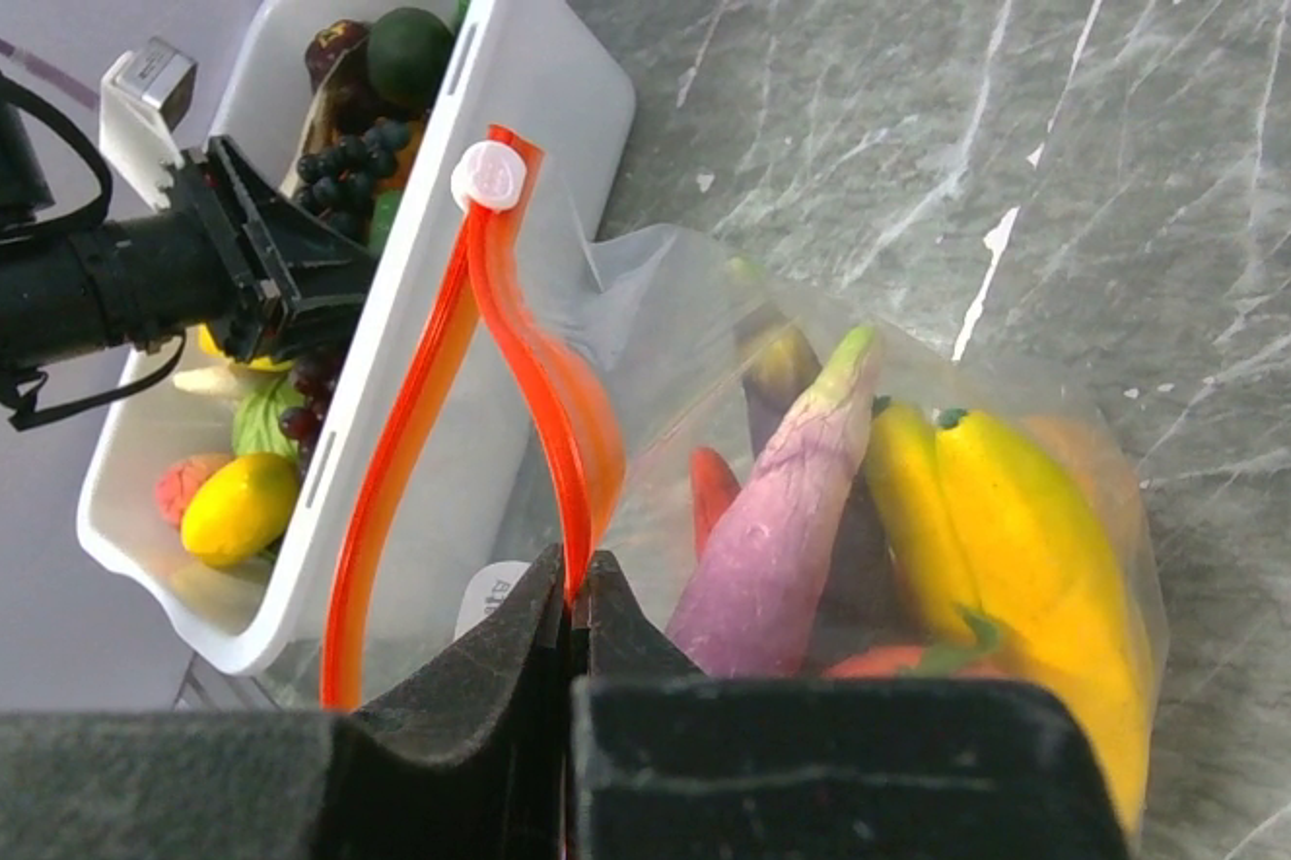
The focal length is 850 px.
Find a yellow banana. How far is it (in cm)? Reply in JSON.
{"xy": [901, 467], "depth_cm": 23.8}
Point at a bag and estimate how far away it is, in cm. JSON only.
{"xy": [860, 506], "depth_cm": 24.1}
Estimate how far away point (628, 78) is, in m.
0.553
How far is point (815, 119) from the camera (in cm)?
44.5
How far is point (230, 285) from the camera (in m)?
0.411
